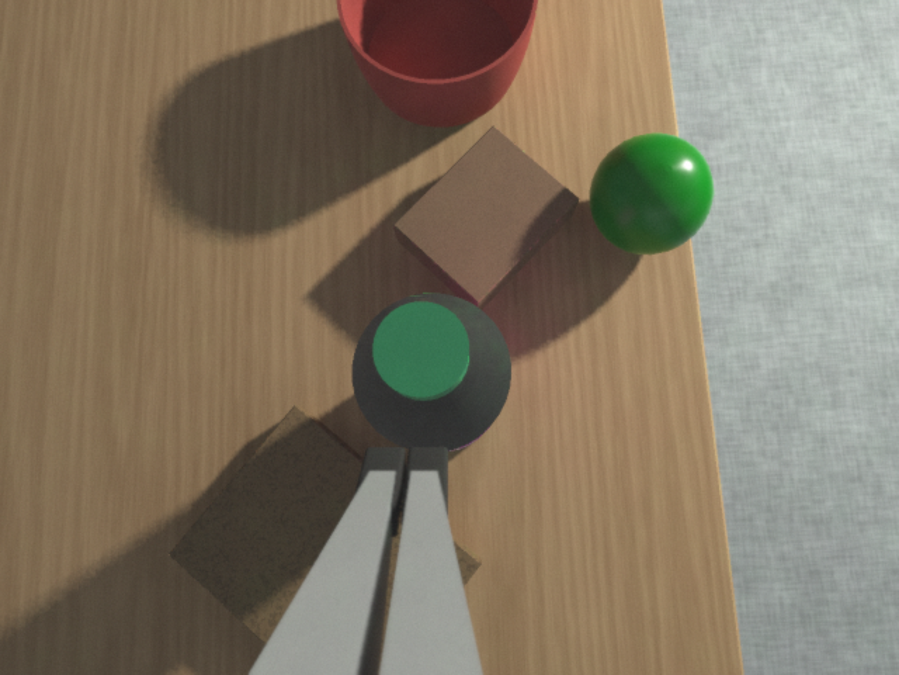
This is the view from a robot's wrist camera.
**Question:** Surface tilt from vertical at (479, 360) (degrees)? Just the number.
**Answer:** 28

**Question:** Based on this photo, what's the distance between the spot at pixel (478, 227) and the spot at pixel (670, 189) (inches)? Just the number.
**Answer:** 4.1

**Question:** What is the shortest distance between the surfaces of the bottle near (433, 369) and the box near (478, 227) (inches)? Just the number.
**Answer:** 0.9

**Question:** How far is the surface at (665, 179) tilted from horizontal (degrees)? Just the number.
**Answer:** 9

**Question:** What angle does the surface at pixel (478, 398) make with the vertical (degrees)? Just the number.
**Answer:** 28

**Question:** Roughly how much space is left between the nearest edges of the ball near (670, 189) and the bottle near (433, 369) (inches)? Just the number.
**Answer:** 3.8

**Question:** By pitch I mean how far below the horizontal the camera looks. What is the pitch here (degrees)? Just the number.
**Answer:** 79

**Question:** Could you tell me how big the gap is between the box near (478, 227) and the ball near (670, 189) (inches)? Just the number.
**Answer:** 0.2

